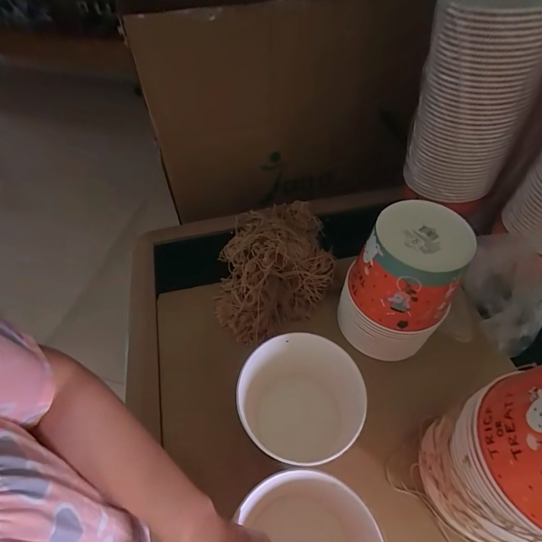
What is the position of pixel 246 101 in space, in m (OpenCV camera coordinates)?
(-0.063, -0.434, 0.891)

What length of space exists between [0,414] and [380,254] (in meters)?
0.423

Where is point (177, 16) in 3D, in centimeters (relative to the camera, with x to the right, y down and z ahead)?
(-16.7, -45.4, 62.0)

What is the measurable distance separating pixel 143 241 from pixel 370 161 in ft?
2.322

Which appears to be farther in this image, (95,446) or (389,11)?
(389,11)

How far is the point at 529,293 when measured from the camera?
1.742 feet

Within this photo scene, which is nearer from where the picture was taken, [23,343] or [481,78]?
[23,343]

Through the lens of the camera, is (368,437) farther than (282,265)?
No

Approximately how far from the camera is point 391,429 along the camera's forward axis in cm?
54.1

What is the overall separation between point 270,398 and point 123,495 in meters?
0.283

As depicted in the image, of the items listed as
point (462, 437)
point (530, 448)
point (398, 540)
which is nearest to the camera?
point (530, 448)

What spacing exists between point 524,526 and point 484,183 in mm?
498

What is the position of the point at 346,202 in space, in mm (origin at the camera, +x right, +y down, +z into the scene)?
(180, -162, 823)

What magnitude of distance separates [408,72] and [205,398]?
2.595 feet

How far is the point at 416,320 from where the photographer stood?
501 millimetres

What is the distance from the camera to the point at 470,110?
0.498 meters

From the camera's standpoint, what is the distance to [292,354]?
51.4 cm

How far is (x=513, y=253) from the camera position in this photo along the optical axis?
1.898ft

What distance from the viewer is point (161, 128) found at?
119.4cm

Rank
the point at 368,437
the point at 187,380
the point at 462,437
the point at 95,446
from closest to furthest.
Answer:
the point at 95,446 < the point at 462,437 < the point at 368,437 < the point at 187,380

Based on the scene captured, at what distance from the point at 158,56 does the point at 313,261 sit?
0.609 meters

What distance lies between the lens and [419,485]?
491 millimetres

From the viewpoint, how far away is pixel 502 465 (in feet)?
1.081
